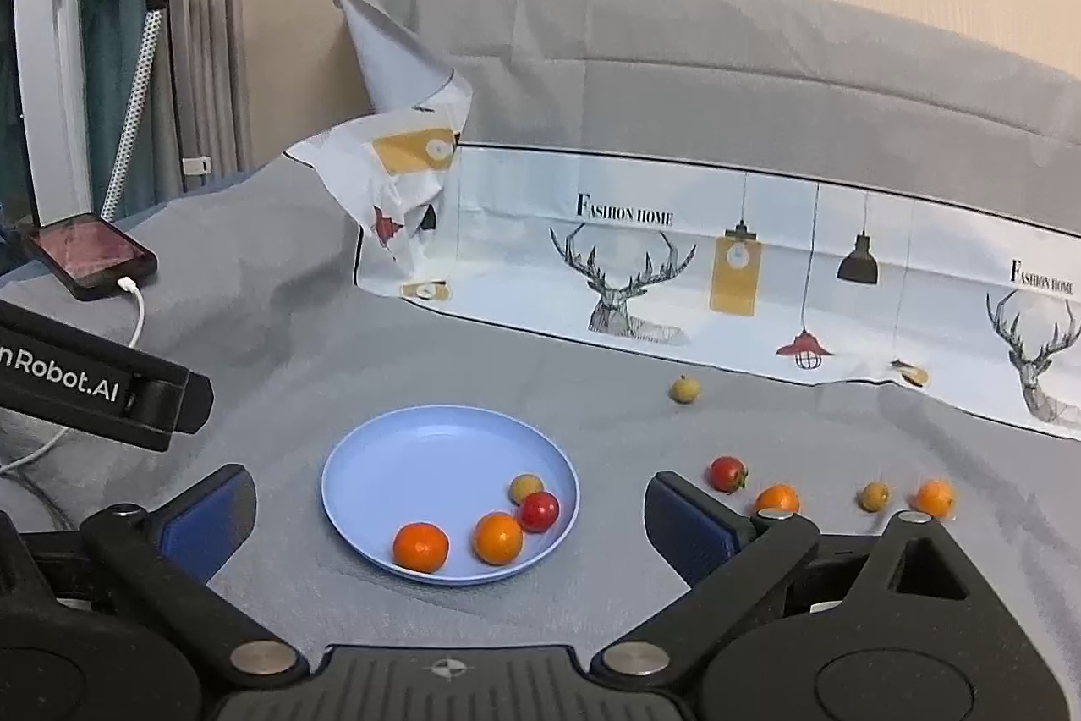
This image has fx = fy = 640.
Input: If a scanner read this picture from top to bottom, which of the small yellow-green fruit near (x=684, y=390) or the orange near (x=496, y=539) would get scanned first?
Output: The small yellow-green fruit.
Input: In an unmirrored copy of the camera image, which side of the small yellow-green fruit near (x=684, y=390) would the orange near (x=496, y=539) appear on: right or left?
Output: Left.
Input: A person faces the camera. To push the orange near (x=496, y=539) toward the small yellow-green fruit near (x=684, y=390), which way should they slide it, their right or left?
Output: Left.
